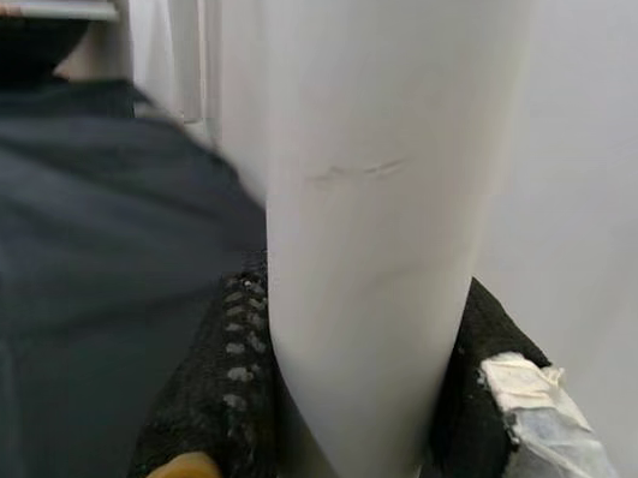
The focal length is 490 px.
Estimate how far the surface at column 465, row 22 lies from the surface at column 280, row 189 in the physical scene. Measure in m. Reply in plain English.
Somewhere around 0.028 metres.
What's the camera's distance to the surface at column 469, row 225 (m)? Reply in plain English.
Approximately 0.059 metres.
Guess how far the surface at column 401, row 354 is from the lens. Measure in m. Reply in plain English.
Depth: 0.062 metres.
